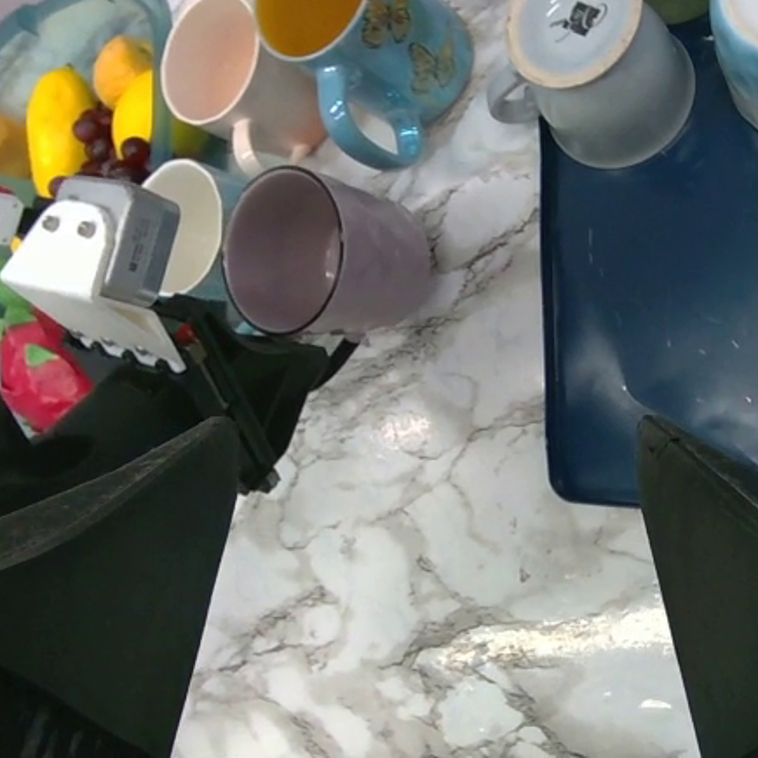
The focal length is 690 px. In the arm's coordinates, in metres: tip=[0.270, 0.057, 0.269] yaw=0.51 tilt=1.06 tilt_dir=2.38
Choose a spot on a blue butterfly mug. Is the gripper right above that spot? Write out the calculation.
Blue butterfly mug: at (363, 9)
Going straight down, the gripper lands at: (673, 422)
Offset right in the picture ≈ -0.119 m
Offset up in the picture ≈ 0.210 m
Picture right, in the arm's axes = (cos(yaw), sin(yaw)) = (cos(0.51), sin(0.51)) = (0.873, 0.488)
Picture up, in the arm's axes = (-sin(yaw), cos(yaw)) = (-0.488, 0.873)
Move = offset right × picture right + offset up × picture up = -0.119 × (0.873, 0.488) + 0.210 × (-0.488, 0.873) = (-0.206, 0.125) m
Goal = tip + move = (0.270, 0.057) + (-0.206, 0.125) = (0.064, 0.182) m
Distance to move = √((-0.206)² + 0.125²) = 0.241 m
Lined up (within 0.02 m)? 0.241 ≥ 0.02, so no
